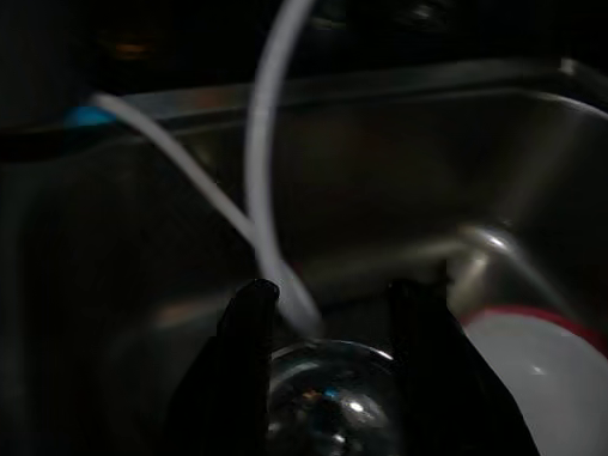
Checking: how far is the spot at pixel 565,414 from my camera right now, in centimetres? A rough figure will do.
41 centimetres

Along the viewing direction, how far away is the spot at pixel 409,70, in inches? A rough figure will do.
16 inches

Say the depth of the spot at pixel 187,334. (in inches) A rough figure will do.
17 inches

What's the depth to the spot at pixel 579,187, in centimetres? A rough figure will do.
49 centimetres

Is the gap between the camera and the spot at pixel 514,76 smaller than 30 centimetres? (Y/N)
N

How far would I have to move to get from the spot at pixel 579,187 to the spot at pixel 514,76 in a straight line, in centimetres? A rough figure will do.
14 centimetres

